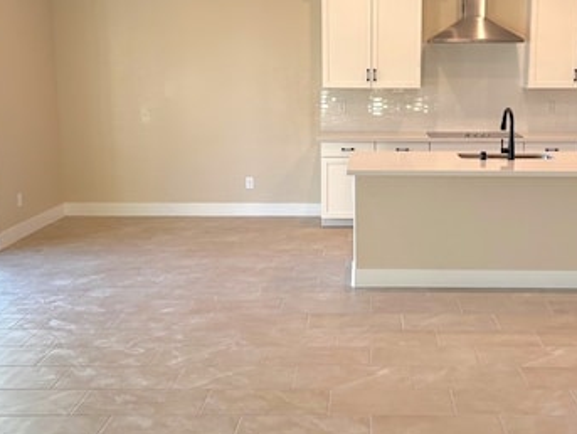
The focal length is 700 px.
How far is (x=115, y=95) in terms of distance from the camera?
24.4 ft

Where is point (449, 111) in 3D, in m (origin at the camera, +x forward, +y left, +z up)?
(7.01, -1.66, 1.08)

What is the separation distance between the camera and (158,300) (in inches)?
194

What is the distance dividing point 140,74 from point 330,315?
3953 mm

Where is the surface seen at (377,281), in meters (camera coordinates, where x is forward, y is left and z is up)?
(4.98, -0.64, -0.46)

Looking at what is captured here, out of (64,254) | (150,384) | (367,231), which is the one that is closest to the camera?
(150,384)

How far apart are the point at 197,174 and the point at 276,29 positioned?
1.71 meters

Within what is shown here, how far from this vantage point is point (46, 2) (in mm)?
7200

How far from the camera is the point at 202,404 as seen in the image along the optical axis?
343 cm

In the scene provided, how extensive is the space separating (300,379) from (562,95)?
15.4 feet

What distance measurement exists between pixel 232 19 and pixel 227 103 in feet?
2.79

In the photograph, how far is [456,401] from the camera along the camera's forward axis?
3.32m

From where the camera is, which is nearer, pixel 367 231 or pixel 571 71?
pixel 367 231

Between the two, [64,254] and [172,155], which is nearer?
[64,254]

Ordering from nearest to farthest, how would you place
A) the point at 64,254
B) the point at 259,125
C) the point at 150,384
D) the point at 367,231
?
1. the point at 150,384
2. the point at 367,231
3. the point at 64,254
4. the point at 259,125

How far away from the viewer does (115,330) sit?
4.43 m

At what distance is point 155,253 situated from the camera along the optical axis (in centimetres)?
615

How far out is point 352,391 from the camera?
3.48 meters

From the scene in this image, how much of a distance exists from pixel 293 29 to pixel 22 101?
2.62 metres

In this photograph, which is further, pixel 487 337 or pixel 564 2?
pixel 564 2

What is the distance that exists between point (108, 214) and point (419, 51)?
364cm

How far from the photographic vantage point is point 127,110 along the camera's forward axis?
24.4ft

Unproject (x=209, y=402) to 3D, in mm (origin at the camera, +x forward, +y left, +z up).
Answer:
(3442, 360, -871)
